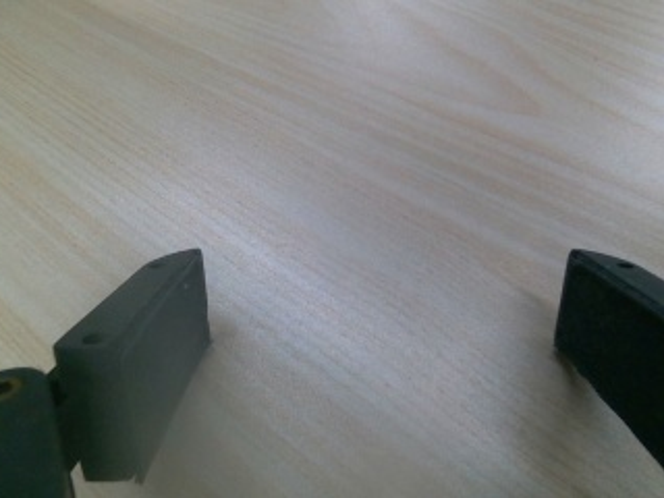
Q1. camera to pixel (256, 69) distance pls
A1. 14.8 centimeters

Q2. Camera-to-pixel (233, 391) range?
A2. 9.9 centimeters

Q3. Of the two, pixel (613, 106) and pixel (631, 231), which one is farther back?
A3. pixel (613, 106)

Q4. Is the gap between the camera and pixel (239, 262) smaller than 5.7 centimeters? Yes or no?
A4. no

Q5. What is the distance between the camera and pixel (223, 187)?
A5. 12.5 centimeters

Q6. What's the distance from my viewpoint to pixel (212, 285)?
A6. 11.1 centimeters

